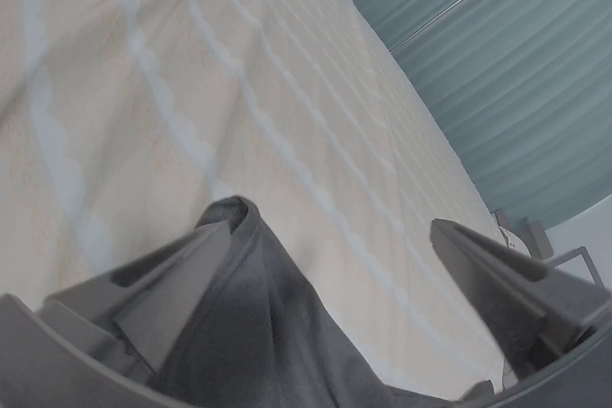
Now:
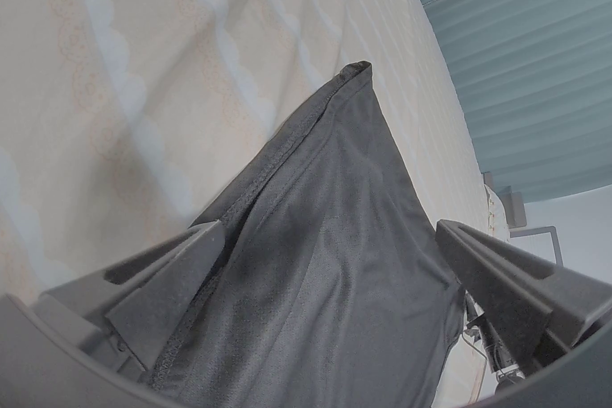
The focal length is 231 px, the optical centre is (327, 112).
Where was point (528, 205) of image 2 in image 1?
[549, 232]
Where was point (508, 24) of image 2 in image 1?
[486, 50]
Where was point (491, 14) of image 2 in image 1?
[466, 43]
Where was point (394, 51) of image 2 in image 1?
[353, 130]
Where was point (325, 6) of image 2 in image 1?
[185, 106]
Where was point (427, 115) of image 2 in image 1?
[418, 203]
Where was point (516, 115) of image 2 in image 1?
[516, 143]
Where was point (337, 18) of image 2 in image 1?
[214, 120]
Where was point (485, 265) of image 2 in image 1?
on the gripper
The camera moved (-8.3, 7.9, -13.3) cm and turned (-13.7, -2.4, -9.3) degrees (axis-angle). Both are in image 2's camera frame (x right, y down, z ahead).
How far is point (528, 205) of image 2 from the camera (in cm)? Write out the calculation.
Match in image 1: (549, 232)
Lens distortion: too large to triangulate
Depth by eye ≈ 138.0 cm
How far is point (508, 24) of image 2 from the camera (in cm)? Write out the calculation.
Match in image 1: (486, 50)
Lens distortion: too large to triangulate
Depth by eye ≈ 112.0 cm
